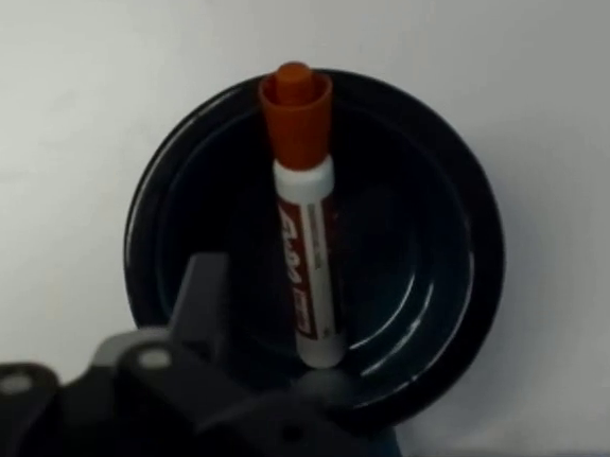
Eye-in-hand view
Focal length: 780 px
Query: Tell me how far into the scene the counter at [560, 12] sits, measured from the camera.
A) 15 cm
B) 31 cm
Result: B
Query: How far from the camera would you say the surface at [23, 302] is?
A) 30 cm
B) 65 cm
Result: A
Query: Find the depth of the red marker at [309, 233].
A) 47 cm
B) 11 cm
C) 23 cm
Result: C
